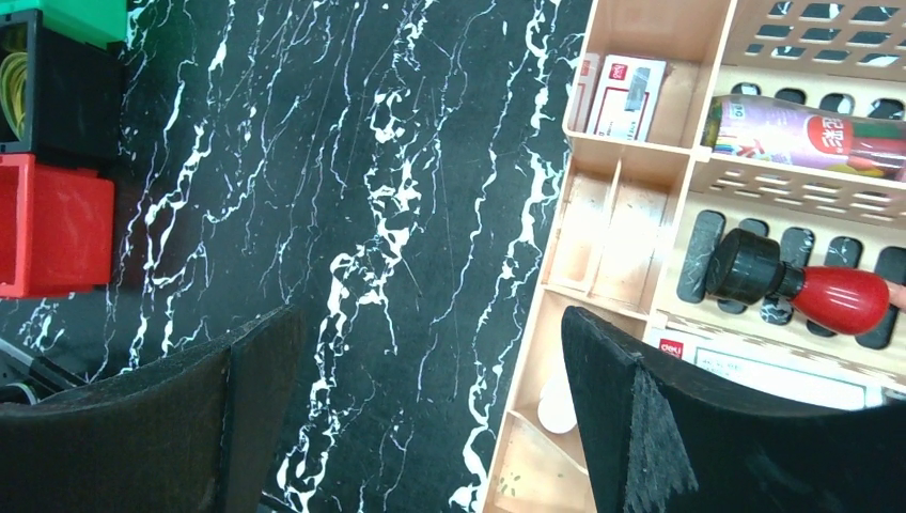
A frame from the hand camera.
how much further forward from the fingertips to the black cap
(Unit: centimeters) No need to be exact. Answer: Around 7 centimeters to go.
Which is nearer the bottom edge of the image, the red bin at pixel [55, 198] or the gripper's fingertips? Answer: The gripper's fingertips are closer to the bottom edge than the red bin at pixel [55, 198].
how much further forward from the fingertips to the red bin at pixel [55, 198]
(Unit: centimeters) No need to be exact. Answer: Around 22 centimeters to go.
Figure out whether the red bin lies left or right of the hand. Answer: Should be left.
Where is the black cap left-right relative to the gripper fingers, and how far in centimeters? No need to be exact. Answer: Should be 17 centimeters to the right.
